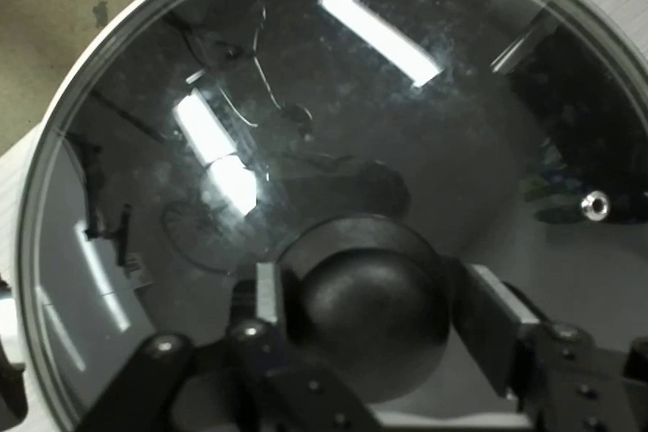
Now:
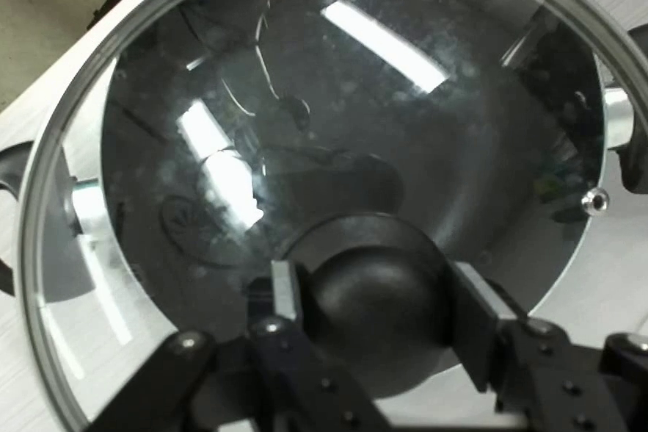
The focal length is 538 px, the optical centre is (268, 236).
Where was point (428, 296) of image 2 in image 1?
moved
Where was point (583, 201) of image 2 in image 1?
moved
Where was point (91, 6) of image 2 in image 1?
hidden
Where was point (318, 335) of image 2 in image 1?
moved
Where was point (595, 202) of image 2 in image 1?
moved
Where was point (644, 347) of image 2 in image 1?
on the gripper
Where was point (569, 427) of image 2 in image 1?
on the gripper
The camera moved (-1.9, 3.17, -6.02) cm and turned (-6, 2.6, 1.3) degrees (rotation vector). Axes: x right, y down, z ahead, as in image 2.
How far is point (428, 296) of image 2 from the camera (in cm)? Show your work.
In image 1: it moved, so can't triangulate
Estimated depth ≈ 15.1 cm
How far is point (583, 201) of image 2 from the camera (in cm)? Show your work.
In image 1: it moved, so can't triangulate
Estimated depth ≈ 20.3 cm
